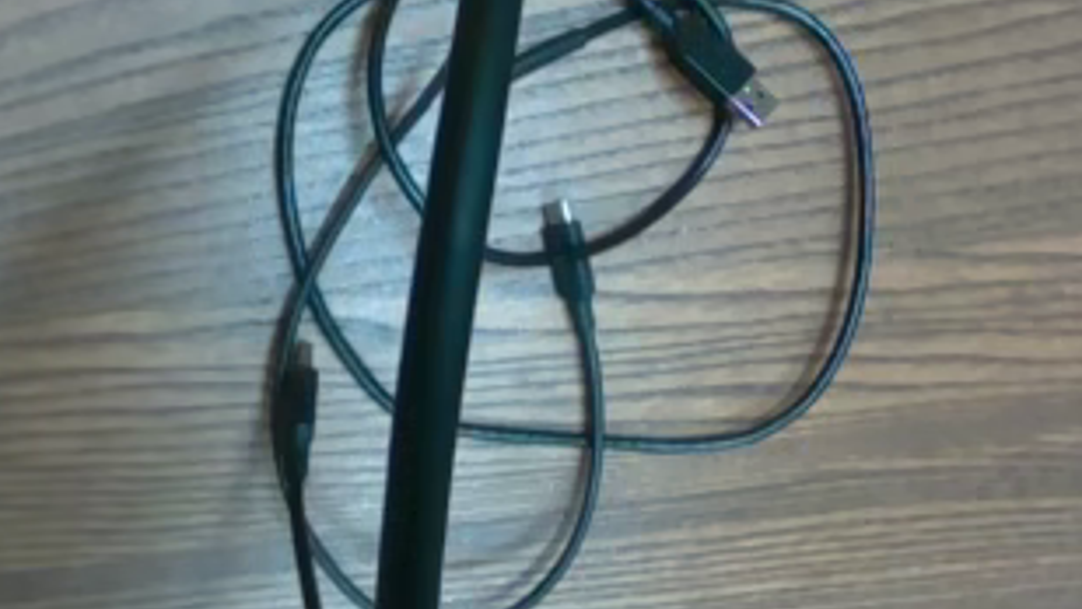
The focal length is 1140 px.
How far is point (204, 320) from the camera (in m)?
0.34
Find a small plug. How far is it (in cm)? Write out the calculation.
Location: (709, 57)
Opposite edges: (675, 26), (764, 115)
Apparent size = sqrt((764 - 675)**2 + (115 - 26)**2) = 126 px
Real size ~ 4.1 cm
Distance from the camera = focal length * real size / apparent size = 1140 * 4.1 / 126 = 37.1 cm
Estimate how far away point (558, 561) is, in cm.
36.3
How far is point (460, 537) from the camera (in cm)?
35.7
